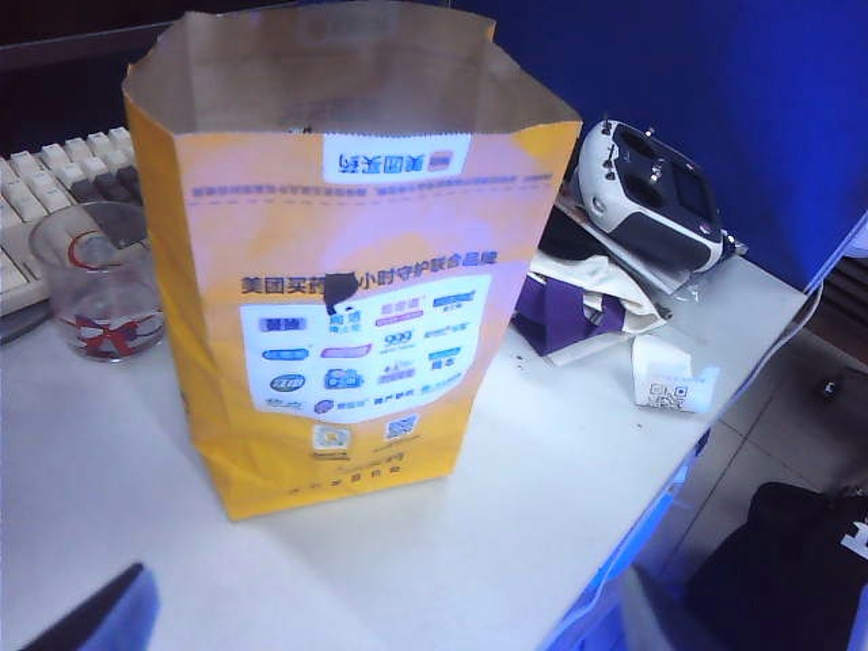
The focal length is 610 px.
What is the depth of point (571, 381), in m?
0.53
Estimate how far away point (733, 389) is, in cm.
55.9
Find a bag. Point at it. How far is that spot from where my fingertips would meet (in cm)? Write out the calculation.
Where the fingertips would meet: pixel (385, 573), depth ≈ 9.5 cm
Bag: pixel (350, 163), depth ≈ 21.2 cm
Ahead = object depth − fingertip depth = 21.2 − 9.5 = 11.7 cm
Right of the fingertips ≈ -2.3 cm
Down from the fingertips ≈ -9.4 cm
Total distance = √(ahead² + right² + down²) = √(11.7² + (-2.3)² + (-9.4)²) = 15.2 cm
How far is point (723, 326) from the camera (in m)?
0.62
